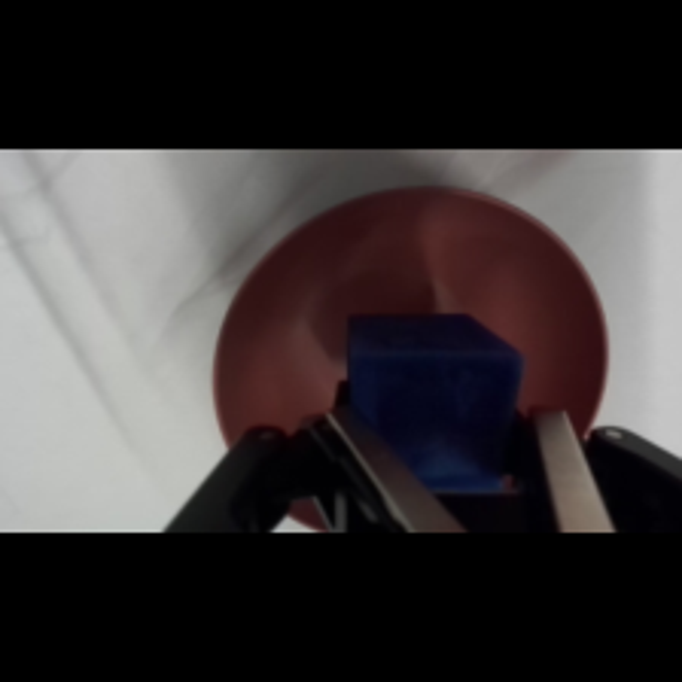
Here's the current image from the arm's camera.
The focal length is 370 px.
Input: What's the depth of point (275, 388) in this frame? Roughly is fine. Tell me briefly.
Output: About 8 inches from the camera.
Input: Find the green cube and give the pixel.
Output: I can't see the green cube here.
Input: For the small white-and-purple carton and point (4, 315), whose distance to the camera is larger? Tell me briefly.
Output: I can't find the small white-and-purple carton in this picture.
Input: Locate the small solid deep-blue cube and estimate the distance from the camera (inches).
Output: (430, 400), 5 inches
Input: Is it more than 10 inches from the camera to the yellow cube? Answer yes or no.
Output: I can't tell, because I don't see any yellow cube.
